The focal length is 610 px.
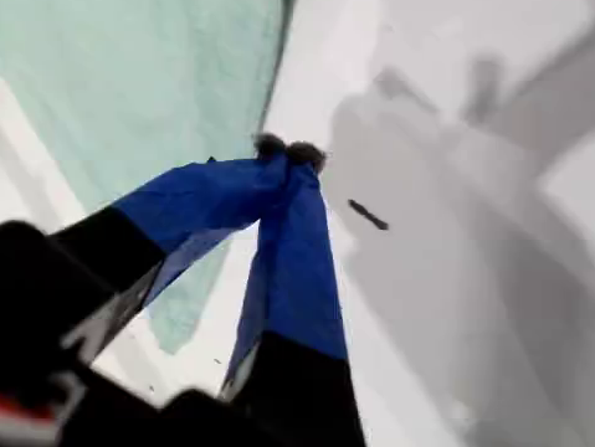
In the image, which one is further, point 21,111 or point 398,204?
point 21,111

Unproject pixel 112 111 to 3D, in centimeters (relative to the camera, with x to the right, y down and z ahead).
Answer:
(-8.9, -5.4, 28.9)

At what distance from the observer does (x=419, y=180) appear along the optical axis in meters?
0.17

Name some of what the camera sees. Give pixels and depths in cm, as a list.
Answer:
- t-shirt (126, 26): 26.2 cm

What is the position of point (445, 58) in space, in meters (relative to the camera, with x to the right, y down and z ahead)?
(0.037, -0.042, 0.155)

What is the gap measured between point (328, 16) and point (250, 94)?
4.4cm

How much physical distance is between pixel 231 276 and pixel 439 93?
0.388ft

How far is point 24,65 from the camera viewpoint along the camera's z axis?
14.64 inches

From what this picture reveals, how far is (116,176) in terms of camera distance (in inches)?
11.84

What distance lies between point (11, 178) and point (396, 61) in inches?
14.54

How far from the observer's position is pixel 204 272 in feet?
0.84

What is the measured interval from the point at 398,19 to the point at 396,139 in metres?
0.03

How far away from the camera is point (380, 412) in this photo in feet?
0.64

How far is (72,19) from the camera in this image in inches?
11.79

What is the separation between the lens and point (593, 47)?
13.0cm

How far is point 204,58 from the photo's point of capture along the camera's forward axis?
0.23 metres
